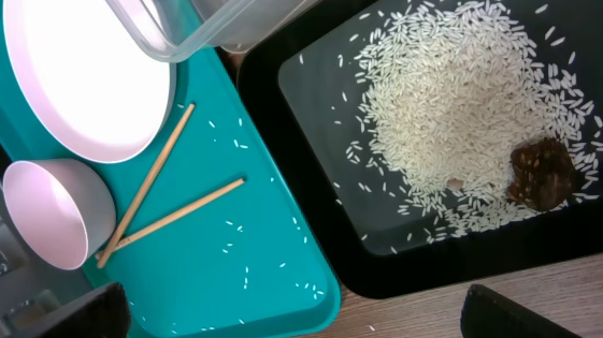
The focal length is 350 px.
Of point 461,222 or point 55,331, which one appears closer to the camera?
point 55,331

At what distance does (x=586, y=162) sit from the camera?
0.203 metres

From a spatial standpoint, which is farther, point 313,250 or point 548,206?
point 313,250

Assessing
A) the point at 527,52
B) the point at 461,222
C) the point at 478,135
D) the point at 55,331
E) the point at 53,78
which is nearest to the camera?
the point at 55,331

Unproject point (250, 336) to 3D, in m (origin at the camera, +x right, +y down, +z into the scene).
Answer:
(-0.049, 0.163, 0.335)

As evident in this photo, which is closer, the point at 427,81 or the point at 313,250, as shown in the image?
the point at 427,81

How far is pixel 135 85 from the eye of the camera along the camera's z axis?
0.978ft

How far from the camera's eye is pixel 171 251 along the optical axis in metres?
0.353

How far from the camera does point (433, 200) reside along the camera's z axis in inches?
9.50

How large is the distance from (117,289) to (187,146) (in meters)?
0.226

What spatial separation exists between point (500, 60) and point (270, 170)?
0.172 m

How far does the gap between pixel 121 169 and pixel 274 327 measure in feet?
0.703

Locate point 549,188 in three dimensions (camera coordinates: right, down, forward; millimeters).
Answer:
(136, 11, 192)

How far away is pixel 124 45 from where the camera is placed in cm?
29.0

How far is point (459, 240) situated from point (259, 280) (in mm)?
177

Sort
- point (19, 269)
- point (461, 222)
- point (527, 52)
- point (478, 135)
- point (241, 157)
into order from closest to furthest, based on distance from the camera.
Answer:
1. point (527, 52)
2. point (478, 135)
3. point (461, 222)
4. point (241, 157)
5. point (19, 269)

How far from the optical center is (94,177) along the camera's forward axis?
0.344m

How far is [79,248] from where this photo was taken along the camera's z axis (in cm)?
36.8

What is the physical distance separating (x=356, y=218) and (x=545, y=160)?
0.414 ft

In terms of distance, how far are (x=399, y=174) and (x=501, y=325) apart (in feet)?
0.561

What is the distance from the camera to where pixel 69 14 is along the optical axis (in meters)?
0.302

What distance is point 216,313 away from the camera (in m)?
0.359

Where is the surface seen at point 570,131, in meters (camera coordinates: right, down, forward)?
(0.153, -0.021, 0.201)
